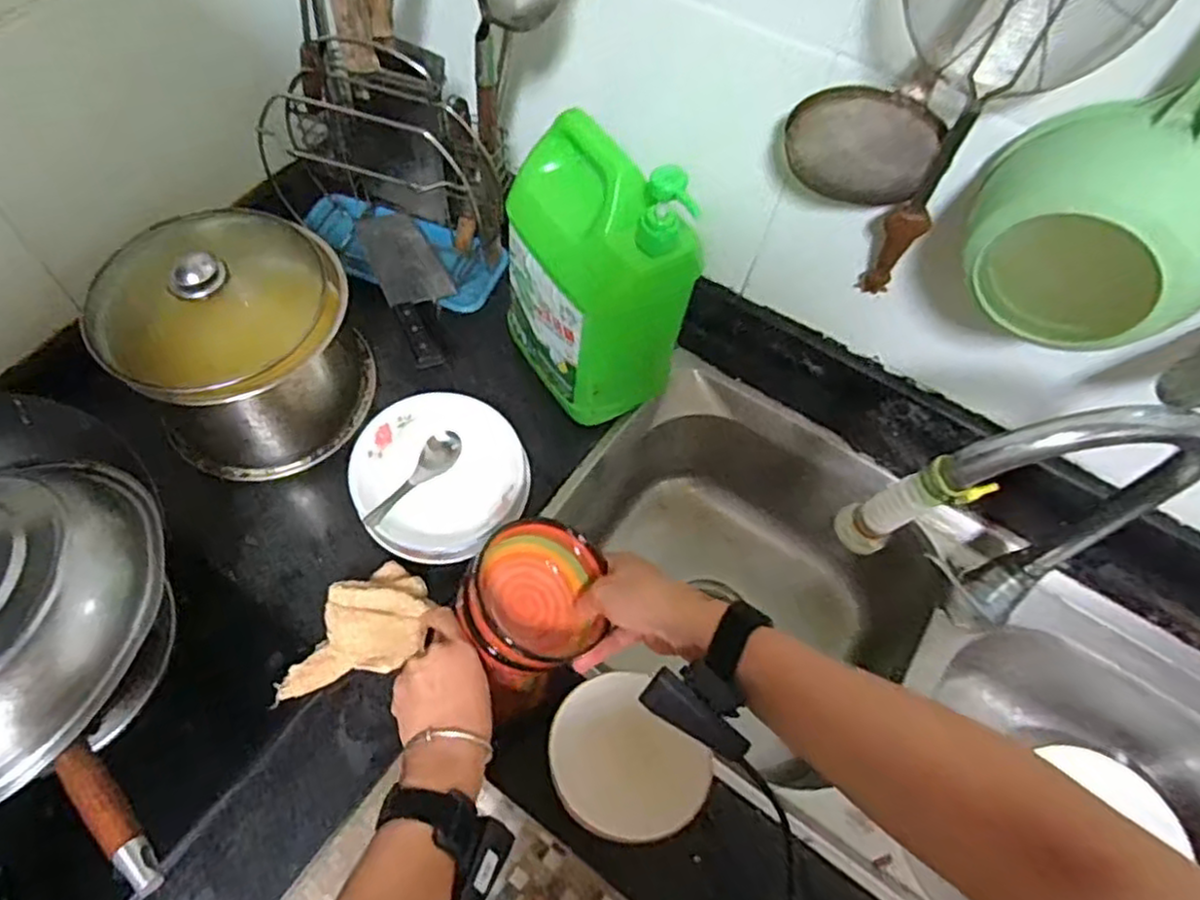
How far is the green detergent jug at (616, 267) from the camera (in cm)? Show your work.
Endpoints: (581, 110), (586, 426)
Physical size ≈ 31.8 cm
Apparent size = √((586 - 581)² + (426 - 110)²) = 316 px
Focal length ≈ 720 px
Distance from the camera = focal length × physical size / apparent size = 720 × 31.8 / 316 = 72.5 cm
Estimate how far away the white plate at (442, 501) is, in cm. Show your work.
Endpoints: (347, 477), (531, 477)
Physical size ≈ 19.0 cm
Apparent size = 531 - 347 = 184 px
Distance from the camera = focal length × physical size / apparent size = 720 × 19.0 / 184 = 74.3 cm
